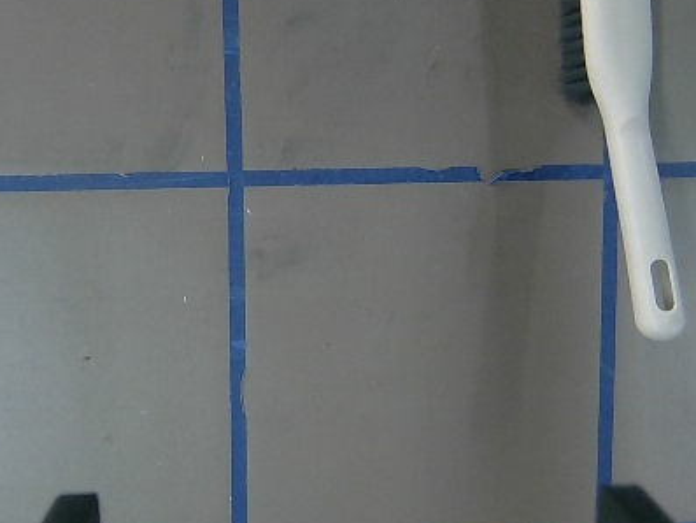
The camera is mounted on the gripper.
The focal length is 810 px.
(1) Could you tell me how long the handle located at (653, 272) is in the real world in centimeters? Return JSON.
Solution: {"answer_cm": 12.4}
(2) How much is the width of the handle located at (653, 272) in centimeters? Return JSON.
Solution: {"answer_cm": 2.5}
